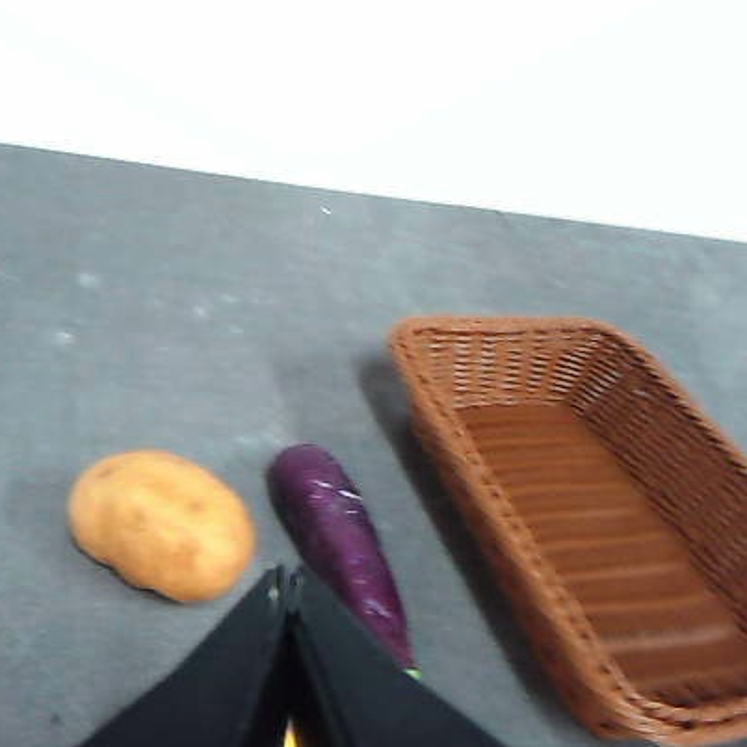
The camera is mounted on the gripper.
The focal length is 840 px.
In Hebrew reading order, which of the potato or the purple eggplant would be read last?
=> the potato
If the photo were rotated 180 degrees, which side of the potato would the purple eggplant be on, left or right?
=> left
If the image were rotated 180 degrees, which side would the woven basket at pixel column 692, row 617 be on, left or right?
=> left
